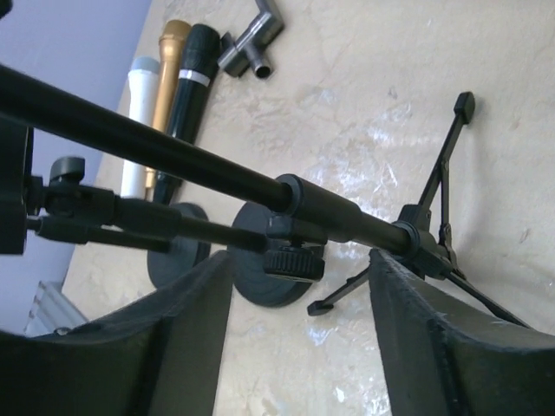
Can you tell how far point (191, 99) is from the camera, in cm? 47 cm
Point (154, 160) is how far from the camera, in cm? 10 cm
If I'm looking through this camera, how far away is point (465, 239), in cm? 24 cm
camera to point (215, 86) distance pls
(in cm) 49 cm
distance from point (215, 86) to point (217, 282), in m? 0.41 m
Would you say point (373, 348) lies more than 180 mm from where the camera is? yes
